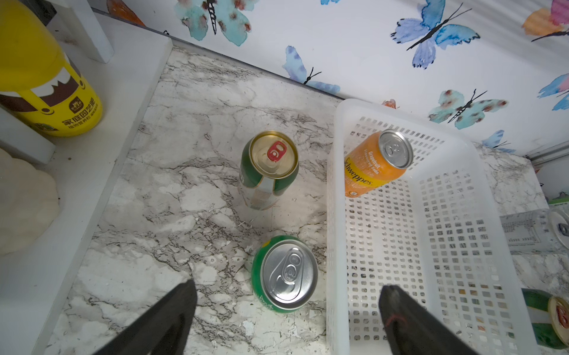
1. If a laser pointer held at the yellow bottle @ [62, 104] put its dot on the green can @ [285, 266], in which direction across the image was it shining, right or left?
right
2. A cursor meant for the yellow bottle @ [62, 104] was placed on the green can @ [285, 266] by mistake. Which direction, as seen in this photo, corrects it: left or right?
left
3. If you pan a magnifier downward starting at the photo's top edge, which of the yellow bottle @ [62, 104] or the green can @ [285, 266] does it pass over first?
the yellow bottle
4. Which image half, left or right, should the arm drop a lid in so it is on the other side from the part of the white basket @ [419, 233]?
left
